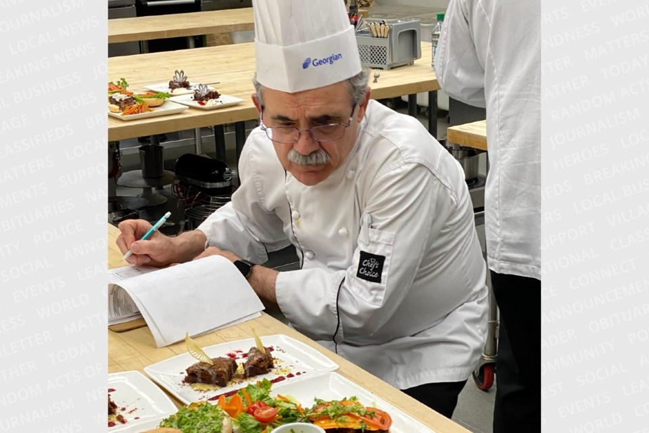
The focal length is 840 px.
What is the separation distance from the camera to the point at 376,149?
194 centimetres

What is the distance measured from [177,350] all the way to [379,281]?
18.1 inches

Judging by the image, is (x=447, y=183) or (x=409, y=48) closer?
(x=447, y=183)

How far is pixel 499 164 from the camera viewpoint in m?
2.03

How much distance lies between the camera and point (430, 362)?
1.97 m

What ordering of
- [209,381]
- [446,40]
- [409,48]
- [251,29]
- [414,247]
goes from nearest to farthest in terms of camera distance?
[209,381], [414,247], [446,40], [409,48], [251,29]

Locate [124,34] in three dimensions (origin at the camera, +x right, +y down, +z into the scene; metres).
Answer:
(-1.38, -1.25, 5.75)

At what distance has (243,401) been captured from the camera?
1391mm

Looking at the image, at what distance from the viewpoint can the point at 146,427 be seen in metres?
1.35

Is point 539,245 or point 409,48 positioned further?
point 409,48

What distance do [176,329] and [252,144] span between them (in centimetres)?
64

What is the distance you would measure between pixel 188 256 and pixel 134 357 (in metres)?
0.53

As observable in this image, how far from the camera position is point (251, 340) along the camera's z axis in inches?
67.1

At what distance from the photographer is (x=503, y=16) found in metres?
1.89

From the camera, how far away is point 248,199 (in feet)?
7.45

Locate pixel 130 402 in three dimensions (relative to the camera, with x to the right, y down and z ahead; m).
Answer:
(-0.34, 0.32, 1.46)

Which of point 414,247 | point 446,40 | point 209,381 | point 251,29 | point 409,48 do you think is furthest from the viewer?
point 251,29

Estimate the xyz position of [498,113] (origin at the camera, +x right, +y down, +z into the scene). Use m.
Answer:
(0.41, -0.25, 1.99)

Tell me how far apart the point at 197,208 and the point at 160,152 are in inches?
60.9

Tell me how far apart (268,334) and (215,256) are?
299 millimetres

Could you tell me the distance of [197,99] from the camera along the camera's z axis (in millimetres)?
3770

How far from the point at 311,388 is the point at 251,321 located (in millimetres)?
353

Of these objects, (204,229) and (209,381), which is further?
(204,229)
